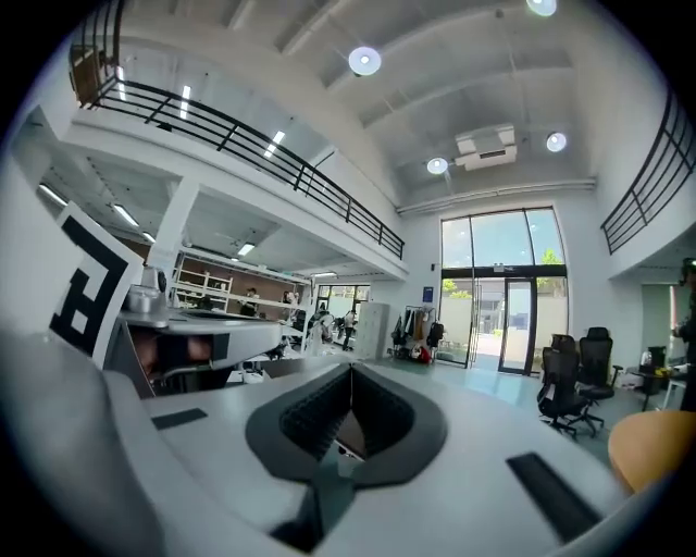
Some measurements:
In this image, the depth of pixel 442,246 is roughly 476.2 cm.
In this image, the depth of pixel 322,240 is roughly 289.8 cm.
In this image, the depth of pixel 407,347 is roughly 443.6 cm.
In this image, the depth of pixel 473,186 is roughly 389.2 cm.
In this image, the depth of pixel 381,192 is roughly 479.1 cm.
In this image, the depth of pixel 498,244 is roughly 368.7 cm.
